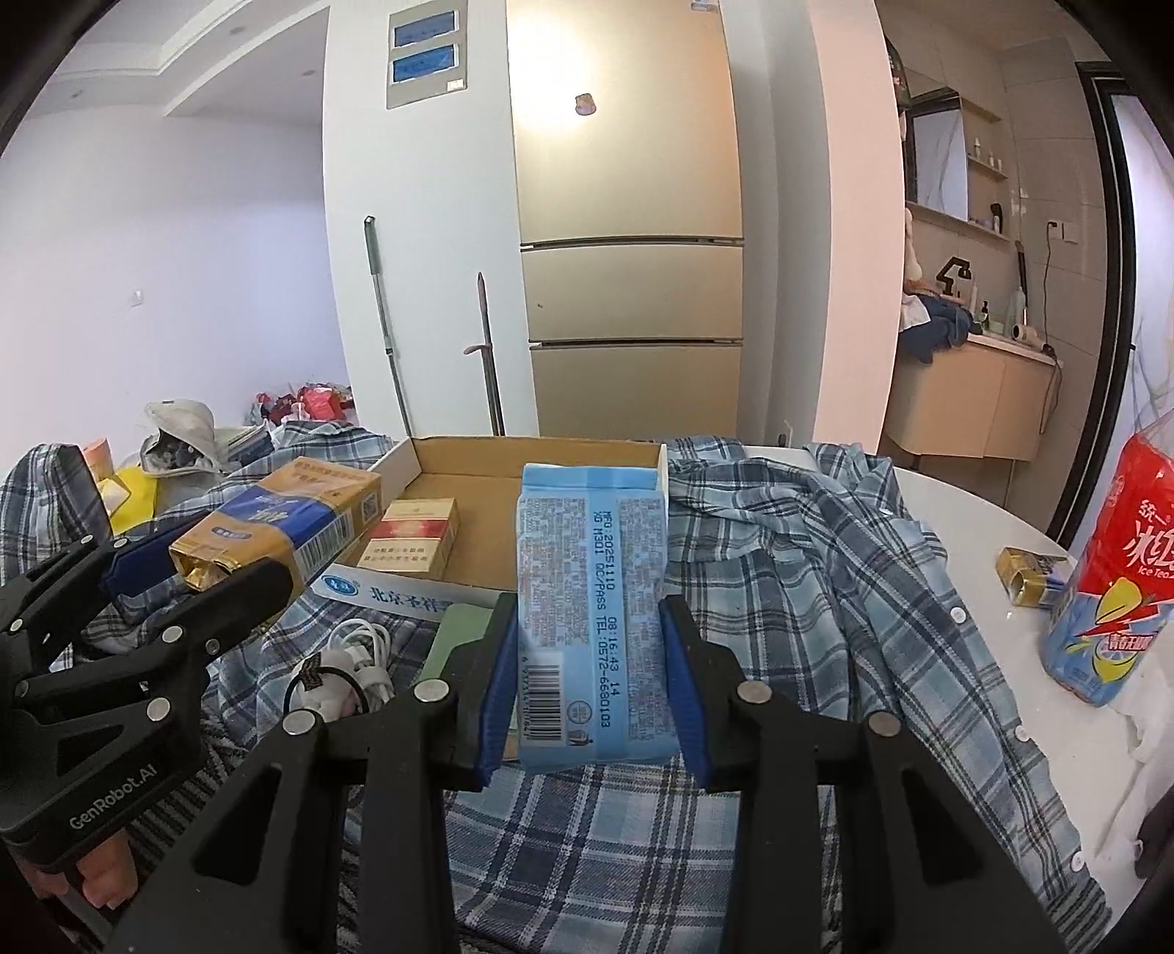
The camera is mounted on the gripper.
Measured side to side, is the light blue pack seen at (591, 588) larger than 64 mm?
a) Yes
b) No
b) No

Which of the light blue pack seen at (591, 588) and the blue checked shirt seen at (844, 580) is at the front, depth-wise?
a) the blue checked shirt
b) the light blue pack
b) the light blue pack

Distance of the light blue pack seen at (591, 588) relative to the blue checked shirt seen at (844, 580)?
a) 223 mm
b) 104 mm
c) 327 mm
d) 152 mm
a) 223 mm

